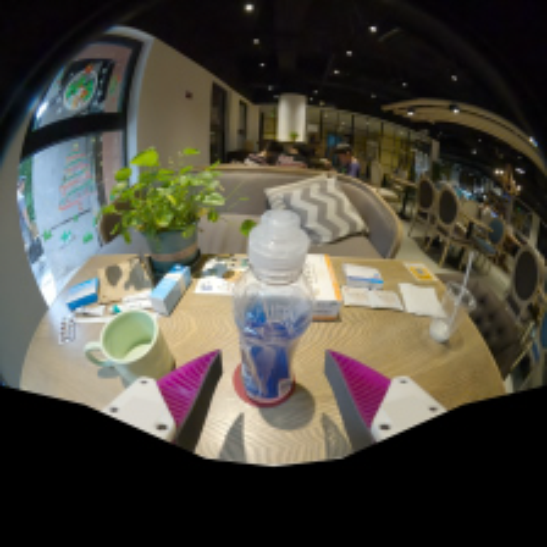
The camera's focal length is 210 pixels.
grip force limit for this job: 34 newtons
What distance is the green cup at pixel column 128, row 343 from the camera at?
27.8 cm.
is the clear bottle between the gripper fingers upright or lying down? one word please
upright
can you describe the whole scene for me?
it's a café-like room with a wooden table in front of a sofa, next to a window on the left. on the table there's a clear bottle with blue on it, a pale green mug, a potted plant, a clear cup with a straw and some small boxes and papers. more chairs and tables are in the background under a dark ceiling with small lights.
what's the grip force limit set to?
34 newtons
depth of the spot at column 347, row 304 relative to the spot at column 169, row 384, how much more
34.2 cm.
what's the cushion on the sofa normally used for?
it's for leaning on or making the seat more comfortable.
